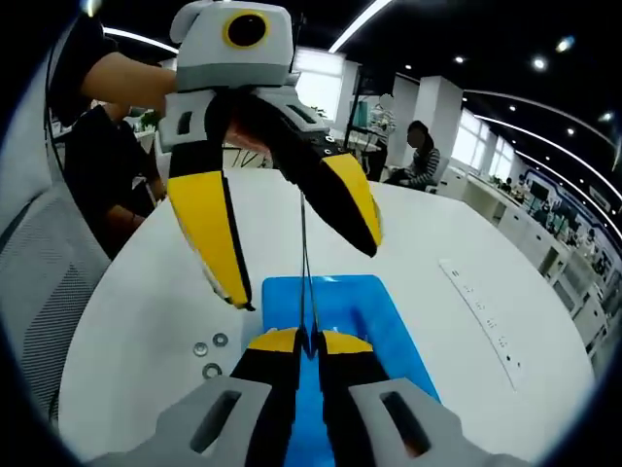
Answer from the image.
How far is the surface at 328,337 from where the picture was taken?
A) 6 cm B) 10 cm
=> B
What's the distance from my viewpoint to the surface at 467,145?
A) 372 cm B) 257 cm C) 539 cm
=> A
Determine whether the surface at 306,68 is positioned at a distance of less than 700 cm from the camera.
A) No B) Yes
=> B
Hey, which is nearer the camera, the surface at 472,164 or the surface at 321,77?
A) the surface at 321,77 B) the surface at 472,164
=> A
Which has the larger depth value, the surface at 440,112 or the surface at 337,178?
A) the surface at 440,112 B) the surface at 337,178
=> A
